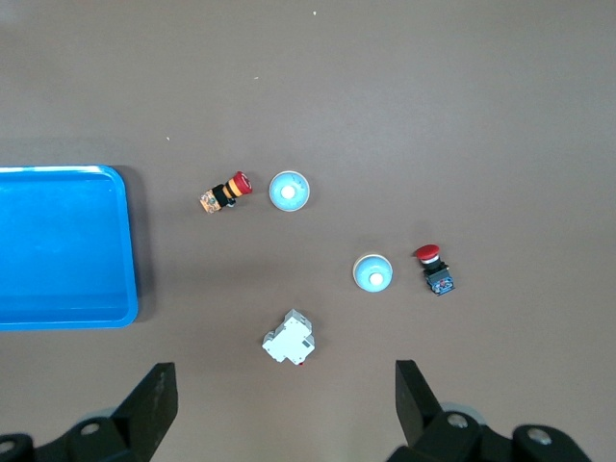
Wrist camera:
The blue tray located at (126, 251) stays put; if you carried the white breaker there, would you move it right or left across the image?
left

Is the gripper opening of 40 mm wide enough to fit around the white breaker? Answer yes or no.
no

Image-space vertical direction needed to move the blue tray located at (126, 251) onto the white breaker: up or down?
down

